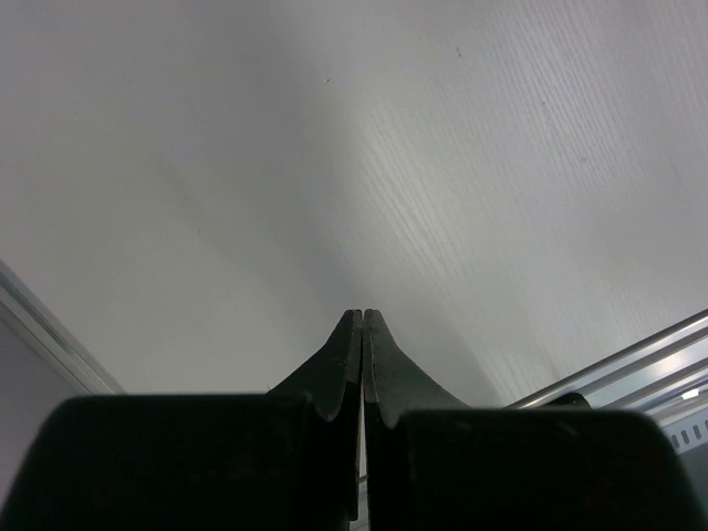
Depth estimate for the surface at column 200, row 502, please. 2.9 centimetres
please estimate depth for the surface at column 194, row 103 27.7 centimetres
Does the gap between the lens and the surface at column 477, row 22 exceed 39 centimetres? no
